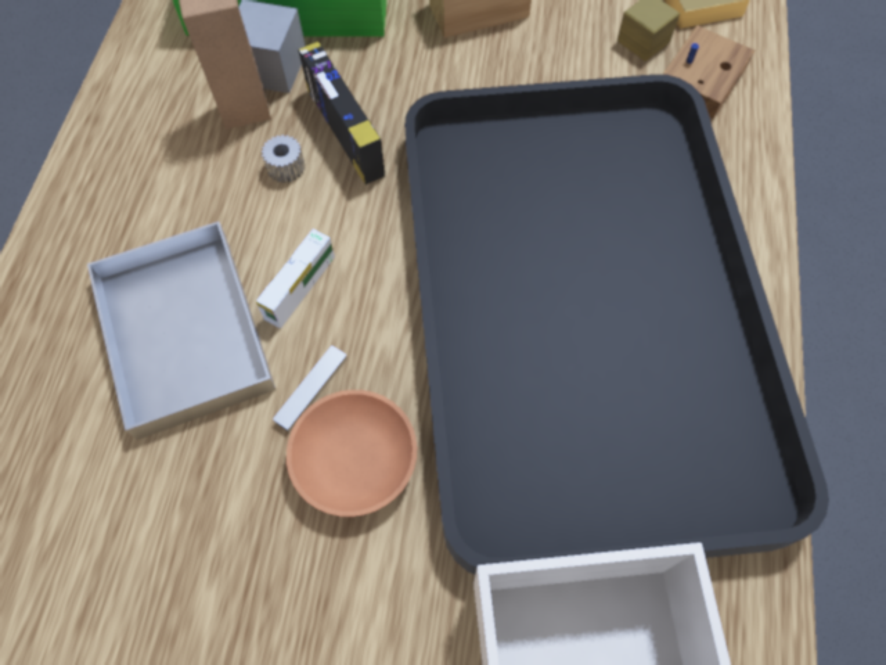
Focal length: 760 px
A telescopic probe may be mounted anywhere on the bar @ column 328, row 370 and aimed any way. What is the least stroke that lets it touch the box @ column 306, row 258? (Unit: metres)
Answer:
0.041m
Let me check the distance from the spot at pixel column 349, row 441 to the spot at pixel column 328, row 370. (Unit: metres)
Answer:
0.052m
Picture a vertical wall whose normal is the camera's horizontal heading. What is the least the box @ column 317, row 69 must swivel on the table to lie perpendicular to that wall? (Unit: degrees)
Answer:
28 deg
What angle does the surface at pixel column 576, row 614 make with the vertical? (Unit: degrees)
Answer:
90 deg
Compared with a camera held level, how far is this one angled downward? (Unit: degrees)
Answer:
64 deg
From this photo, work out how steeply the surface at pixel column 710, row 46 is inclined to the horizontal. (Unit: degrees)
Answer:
0 deg
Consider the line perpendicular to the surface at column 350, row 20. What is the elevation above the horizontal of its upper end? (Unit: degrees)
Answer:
0 deg
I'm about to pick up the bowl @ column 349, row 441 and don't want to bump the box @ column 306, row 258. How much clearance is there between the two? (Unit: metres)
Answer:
0.071m
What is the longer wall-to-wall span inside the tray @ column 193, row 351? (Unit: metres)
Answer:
0.131m
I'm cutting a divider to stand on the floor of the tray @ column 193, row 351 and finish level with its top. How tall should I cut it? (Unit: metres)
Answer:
0.019m
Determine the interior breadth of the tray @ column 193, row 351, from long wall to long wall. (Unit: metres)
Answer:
0.094m
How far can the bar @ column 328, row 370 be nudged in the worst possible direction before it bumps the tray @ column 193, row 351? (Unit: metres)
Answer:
0.015m
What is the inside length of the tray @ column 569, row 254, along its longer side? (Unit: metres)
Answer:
0.353m
